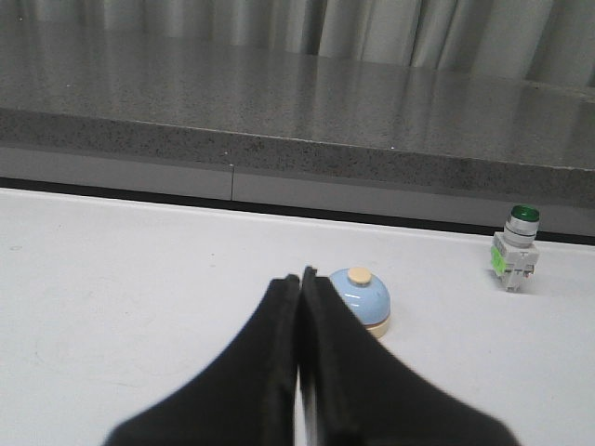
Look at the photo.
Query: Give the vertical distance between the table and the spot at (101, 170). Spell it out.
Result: Thirty-two millimetres.
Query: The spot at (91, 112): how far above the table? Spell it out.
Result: Ninety-six millimetres.
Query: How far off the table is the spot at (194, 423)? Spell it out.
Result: Two hundred three millimetres.
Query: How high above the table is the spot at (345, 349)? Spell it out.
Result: One hundred ninety-seven millimetres.
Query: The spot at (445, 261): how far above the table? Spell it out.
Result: Zero millimetres.
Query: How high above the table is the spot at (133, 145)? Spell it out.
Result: Seventy millimetres.
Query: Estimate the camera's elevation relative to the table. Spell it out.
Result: Two hundred fifty-five millimetres.
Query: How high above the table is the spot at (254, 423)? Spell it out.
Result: Two hundred three millimetres.
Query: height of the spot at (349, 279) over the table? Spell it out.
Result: Thirty-nine millimetres.
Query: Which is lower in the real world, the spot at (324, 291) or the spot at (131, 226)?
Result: The spot at (131, 226).
